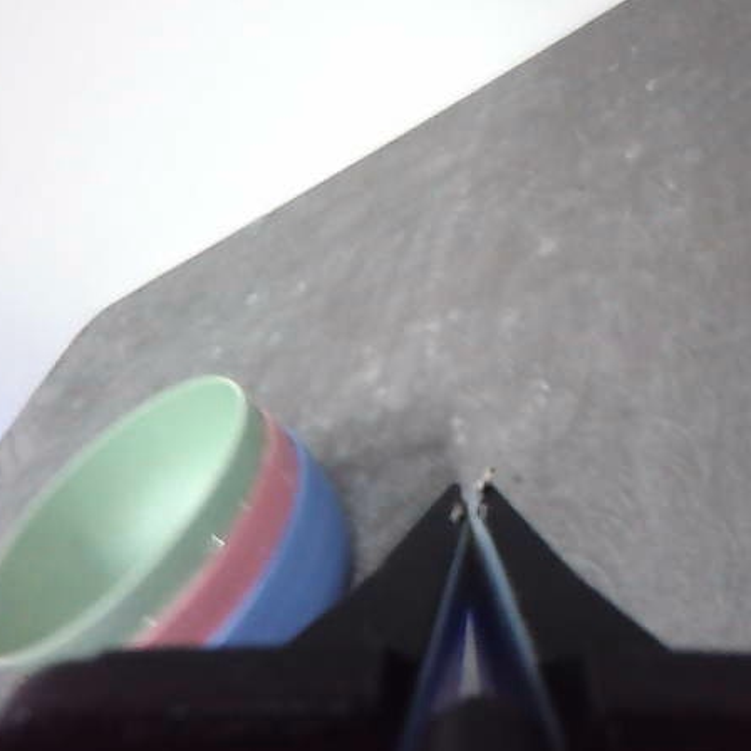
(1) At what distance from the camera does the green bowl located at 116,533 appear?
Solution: 38.9 cm
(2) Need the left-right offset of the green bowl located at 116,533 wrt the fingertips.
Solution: 18.1 cm left
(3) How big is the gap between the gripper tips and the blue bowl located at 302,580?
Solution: 20.1 cm
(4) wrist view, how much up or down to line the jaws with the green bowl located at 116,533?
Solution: 15.3 cm down
